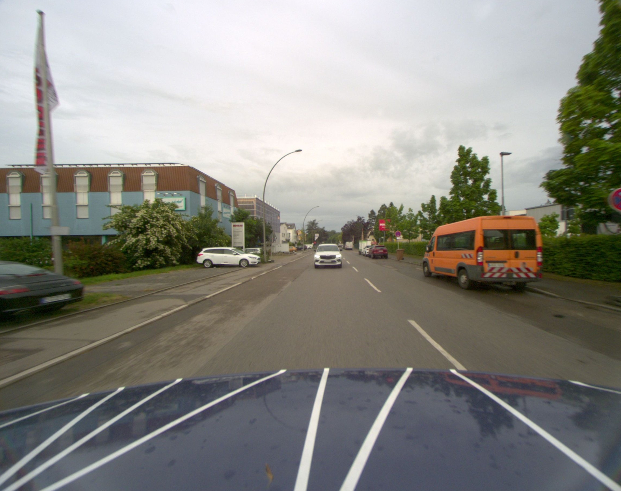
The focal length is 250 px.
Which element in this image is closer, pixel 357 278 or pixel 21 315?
pixel 21 315

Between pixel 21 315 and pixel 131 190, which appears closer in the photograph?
pixel 21 315

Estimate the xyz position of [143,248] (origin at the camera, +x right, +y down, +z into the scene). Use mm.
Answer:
(-10985, 190, 17157)

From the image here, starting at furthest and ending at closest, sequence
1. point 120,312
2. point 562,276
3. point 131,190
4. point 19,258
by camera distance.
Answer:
point 131,190
point 19,258
point 562,276
point 120,312

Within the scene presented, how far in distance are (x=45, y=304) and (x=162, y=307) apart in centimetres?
223

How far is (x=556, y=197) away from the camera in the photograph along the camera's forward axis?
842cm

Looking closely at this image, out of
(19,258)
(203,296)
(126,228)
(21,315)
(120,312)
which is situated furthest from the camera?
(19,258)

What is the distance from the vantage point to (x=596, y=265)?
26.4 ft

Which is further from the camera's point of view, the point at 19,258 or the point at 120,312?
the point at 19,258

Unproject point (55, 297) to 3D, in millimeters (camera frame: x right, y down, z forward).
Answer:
(-5405, 1113, 5648)

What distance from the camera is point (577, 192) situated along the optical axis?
7.68 metres

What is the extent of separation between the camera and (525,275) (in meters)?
7.23

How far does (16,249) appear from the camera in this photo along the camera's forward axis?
75.2 ft

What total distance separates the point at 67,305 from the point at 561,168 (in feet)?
50.1

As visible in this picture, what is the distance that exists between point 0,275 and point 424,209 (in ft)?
85.7

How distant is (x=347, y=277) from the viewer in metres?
12.5

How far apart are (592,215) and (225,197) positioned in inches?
1505

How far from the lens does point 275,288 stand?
395 inches

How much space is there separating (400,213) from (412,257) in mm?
12129

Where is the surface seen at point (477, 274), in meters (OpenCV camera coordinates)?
(5.40, 0.94, 7.54)

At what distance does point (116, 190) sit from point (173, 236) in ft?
55.8

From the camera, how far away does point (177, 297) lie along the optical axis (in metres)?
8.56

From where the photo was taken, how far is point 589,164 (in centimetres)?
715
